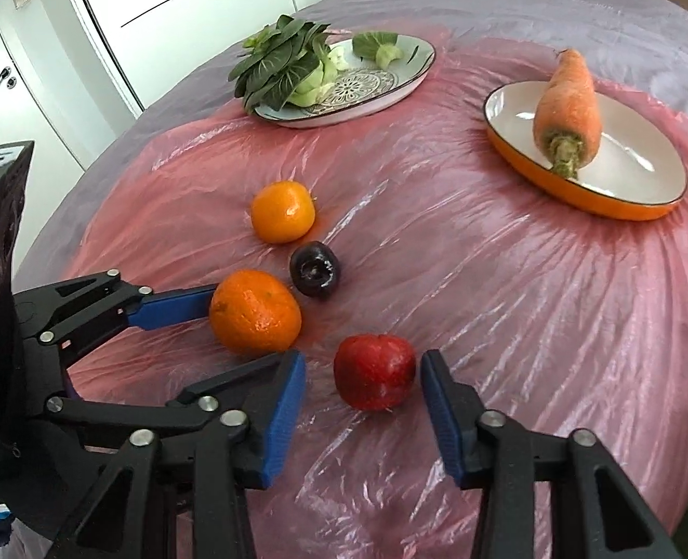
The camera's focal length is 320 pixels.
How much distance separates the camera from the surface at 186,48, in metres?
0.690
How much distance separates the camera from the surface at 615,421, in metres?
0.083
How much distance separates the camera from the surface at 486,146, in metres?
0.194
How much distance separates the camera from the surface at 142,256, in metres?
0.199
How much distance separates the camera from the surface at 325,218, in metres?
0.182
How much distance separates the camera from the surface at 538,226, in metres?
0.147
